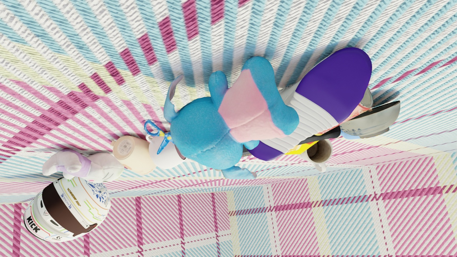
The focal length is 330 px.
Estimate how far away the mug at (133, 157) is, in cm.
83.1
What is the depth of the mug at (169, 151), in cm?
79.7
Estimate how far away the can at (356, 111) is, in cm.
62.0
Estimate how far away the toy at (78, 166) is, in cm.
91.2
